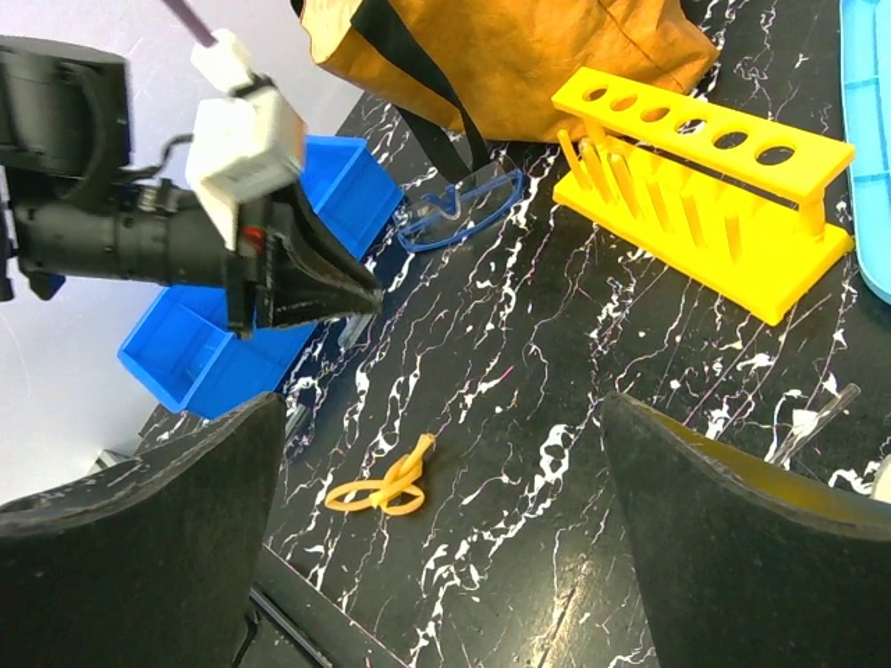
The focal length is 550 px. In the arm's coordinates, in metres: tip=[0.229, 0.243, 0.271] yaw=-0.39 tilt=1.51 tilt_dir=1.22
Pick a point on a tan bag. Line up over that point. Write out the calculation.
Tan bag: at (506, 54)
Spot straight below the gripper: (668, 586)
Error right in the image: about -0.012 m
Error up in the image: about 0.418 m
Image right, in the arm's axes = (cos(yaw), sin(yaw)) = (cos(-0.39), sin(-0.39)) = (0.925, -0.380)
Image up, in the arm's axes = (-sin(yaw), cos(yaw)) = (0.380, 0.925)
Move = error right * image right + error up * image up = -0.012 * (0.925, -0.380) + 0.418 * (0.380, 0.925) = (0.148, 0.391) m
Target = tip + move = (0.229, 0.243) + (0.148, 0.391) = (0.377, 0.634) m
Distance to move = sqrt(0.148^2 + 0.391^2) = 0.418 m
Lined up to begin with (within 0.02 m)? 0.418 >= 0.02, so no
